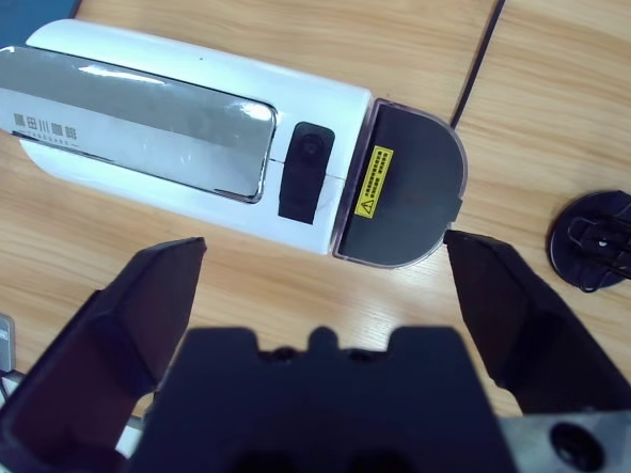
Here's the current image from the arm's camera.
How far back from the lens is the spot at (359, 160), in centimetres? Approximately 20.7 cm.
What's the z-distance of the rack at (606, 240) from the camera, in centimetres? 33.1 cm or so.
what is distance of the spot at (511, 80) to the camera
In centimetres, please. Approximately 33.0 cm.
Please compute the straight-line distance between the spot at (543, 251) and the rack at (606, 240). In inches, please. Estimated: 2.4 in.
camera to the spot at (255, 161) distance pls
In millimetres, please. 161 mm from the camera.
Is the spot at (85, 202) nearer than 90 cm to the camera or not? Yep.
